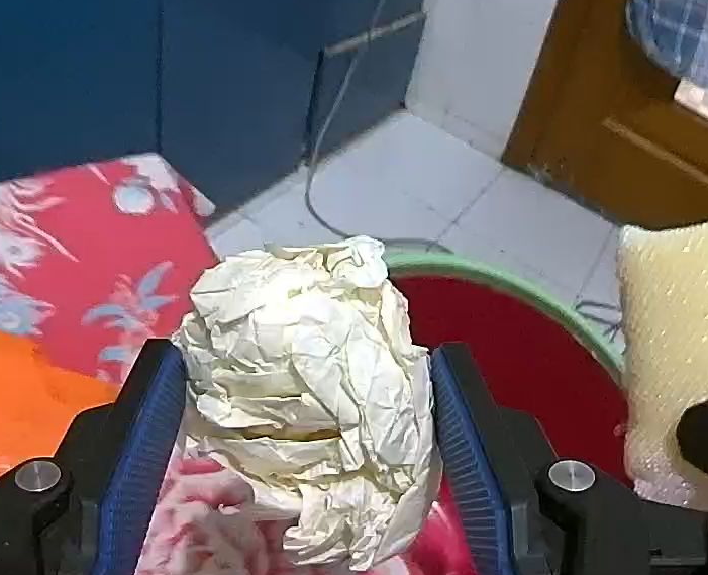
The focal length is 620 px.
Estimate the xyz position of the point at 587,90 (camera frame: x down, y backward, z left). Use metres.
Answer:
(-0.404, -1.220, -0.505)

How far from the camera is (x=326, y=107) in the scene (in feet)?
3.914

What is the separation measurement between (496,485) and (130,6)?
73.5cm

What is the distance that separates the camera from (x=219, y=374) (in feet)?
0.369

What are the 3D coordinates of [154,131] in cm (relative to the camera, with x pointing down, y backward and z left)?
(-21.6, -83.1, 28.3)

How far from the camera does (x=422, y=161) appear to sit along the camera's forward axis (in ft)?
4.547

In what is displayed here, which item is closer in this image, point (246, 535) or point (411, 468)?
point (411, 468)

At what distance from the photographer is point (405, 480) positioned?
115 millimetres

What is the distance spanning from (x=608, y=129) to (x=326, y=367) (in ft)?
4.313

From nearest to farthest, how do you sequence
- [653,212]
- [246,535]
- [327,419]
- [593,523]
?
1. [593,523]
2. [327,419]
3. [246,535]
4. [653,212]

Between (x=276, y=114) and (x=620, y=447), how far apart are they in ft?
2.874

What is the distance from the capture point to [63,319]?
0.285 m

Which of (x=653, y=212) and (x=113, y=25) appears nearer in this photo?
(x=113, y=25)

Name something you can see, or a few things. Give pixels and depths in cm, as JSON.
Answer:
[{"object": "sponge", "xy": [705, 321], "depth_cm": 15.6}, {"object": "paper ball", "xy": [311, 402], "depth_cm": 10.8}]

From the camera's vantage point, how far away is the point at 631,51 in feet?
3.670

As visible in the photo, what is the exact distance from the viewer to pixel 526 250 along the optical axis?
1.253 metres

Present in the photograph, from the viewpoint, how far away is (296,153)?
3.997 ft

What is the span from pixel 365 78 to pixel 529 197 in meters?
0.460
